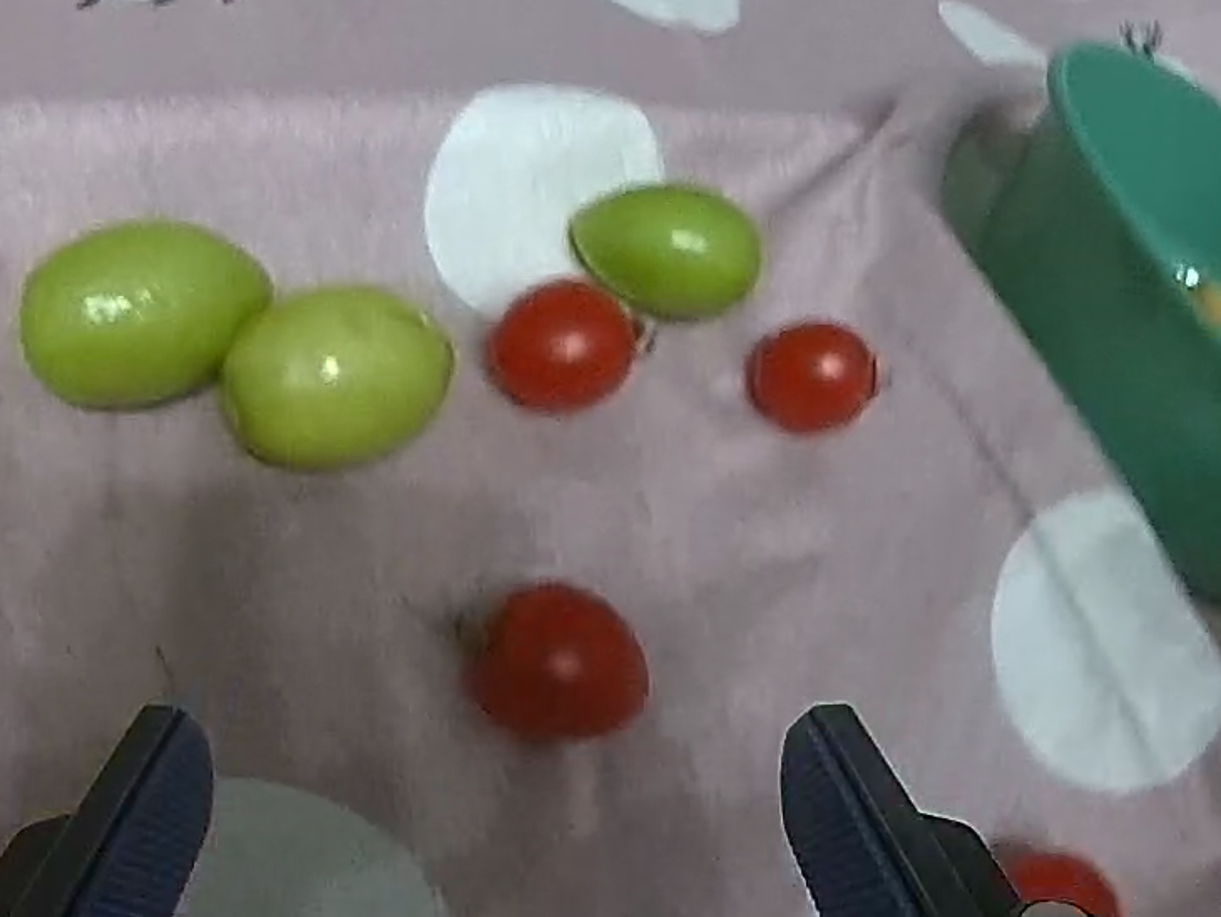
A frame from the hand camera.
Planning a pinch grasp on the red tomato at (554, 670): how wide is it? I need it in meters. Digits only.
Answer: 0.031
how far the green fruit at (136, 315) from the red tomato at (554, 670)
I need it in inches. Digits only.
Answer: 3.9
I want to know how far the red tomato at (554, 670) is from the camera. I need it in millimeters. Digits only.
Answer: 169
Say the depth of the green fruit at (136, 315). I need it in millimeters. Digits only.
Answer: 182
